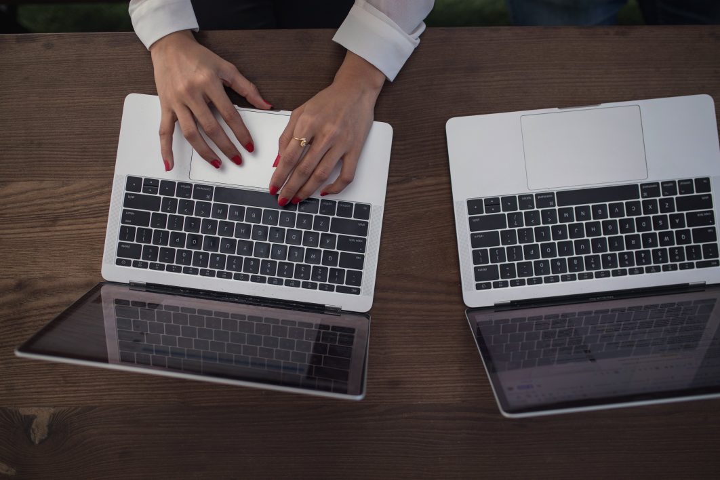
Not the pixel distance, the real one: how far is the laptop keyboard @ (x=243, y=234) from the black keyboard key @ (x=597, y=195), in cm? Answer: 38.2 cm.
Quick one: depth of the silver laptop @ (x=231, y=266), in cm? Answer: 63.9 cm.
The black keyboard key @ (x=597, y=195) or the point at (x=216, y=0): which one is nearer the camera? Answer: The black keyboard key @ (x=597, y=195).
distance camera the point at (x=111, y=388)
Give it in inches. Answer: 26.0 in.
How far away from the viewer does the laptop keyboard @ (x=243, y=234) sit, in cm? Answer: 63.9 cm.
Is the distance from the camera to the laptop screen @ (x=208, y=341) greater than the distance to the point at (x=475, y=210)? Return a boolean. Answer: False
